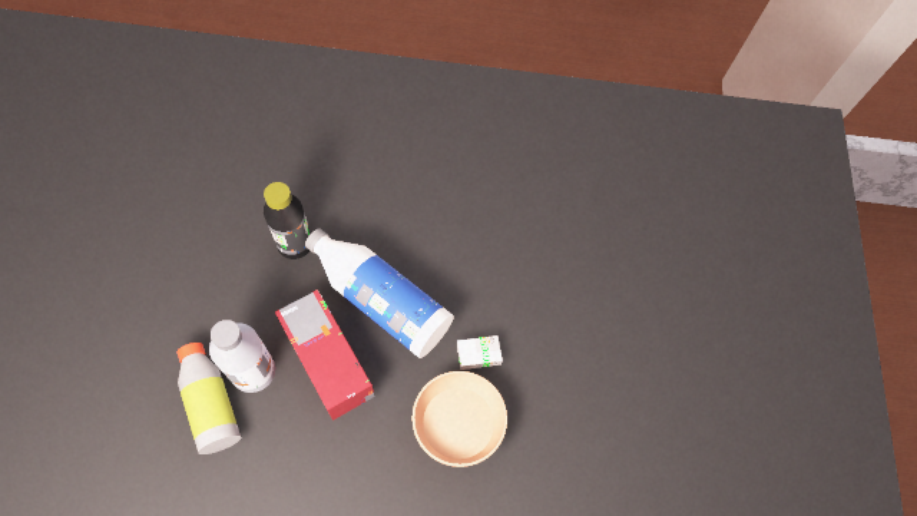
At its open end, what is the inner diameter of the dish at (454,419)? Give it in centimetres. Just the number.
11
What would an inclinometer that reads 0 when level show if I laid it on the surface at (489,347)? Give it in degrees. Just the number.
0
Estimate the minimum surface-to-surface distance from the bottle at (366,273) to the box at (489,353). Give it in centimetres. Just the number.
2
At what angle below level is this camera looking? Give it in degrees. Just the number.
65
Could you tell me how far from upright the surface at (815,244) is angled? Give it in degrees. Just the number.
90
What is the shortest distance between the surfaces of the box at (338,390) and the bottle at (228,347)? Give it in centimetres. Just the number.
3
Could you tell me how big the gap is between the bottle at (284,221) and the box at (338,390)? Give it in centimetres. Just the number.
8
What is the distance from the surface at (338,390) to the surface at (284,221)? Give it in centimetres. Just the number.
21
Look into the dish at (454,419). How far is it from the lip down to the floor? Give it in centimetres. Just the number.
3
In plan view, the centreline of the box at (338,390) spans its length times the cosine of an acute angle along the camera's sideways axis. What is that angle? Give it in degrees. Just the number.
59
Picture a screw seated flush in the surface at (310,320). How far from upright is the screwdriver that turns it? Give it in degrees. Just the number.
0
